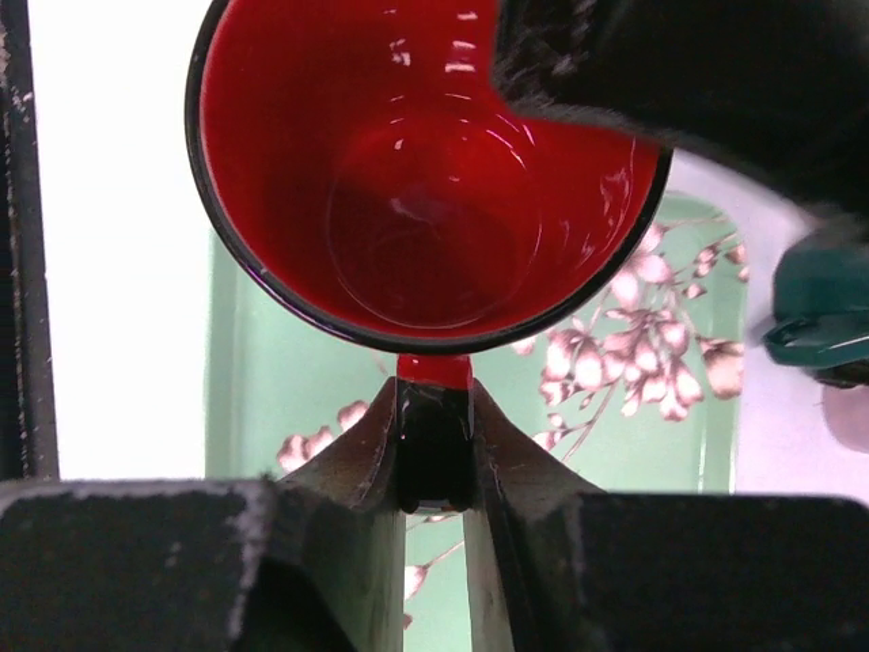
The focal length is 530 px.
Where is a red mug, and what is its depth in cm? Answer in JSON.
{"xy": [427, 223], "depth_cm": 15.7}
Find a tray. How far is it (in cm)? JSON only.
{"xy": [626, 390], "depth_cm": 32.0}
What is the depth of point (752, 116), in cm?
6.7
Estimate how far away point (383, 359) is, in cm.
27.6
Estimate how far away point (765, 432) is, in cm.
35.7
